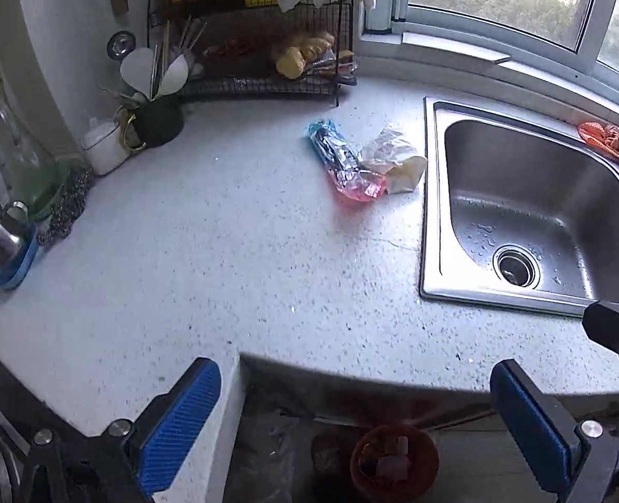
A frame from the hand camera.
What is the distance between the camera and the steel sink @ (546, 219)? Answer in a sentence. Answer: It's about 544 mm away.
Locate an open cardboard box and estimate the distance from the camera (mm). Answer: The camera can't see the open cardboard box from here.
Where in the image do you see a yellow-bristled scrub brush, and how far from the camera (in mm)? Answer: I can't see the yellow-bristled scrub brush here.
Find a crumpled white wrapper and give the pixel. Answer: (396, 160)
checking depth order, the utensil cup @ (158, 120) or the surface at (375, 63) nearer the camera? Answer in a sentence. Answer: The utensil cup @ (158, 120) is closer to the camera.
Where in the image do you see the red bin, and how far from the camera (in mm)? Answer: (394, 461), 711 mm
